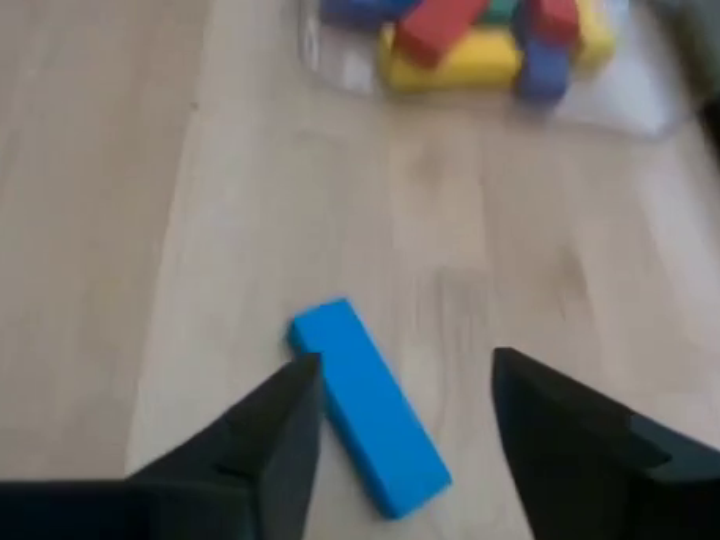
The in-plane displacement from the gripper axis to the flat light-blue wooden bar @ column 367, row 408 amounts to 1 centimetre to the left and 5 centimetres down.
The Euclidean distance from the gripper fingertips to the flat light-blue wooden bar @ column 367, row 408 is 7 centimetres.
